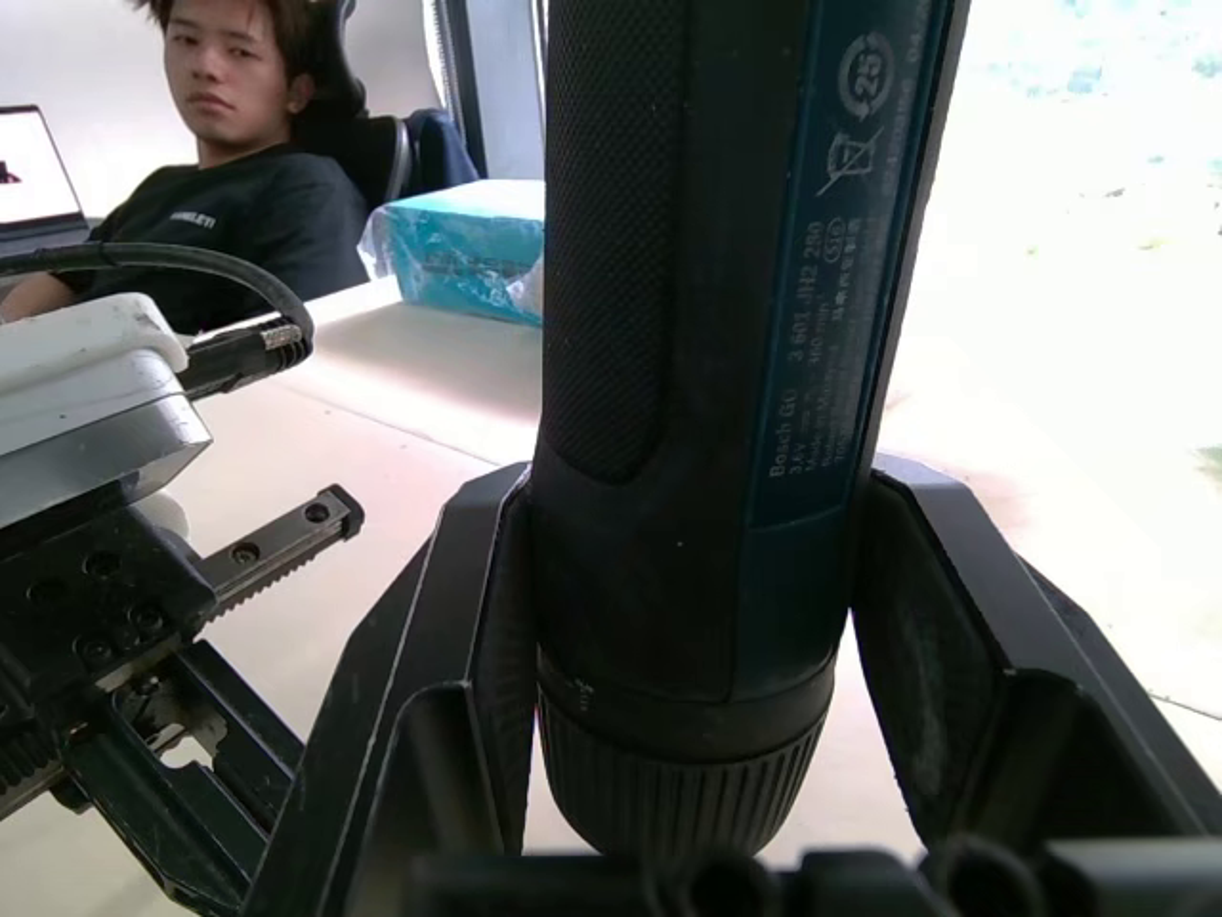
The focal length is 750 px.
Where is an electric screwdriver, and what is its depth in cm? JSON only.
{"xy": [739, 144], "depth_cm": 5.7}
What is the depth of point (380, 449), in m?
0.44
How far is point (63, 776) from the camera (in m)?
0.15
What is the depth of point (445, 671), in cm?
6.0
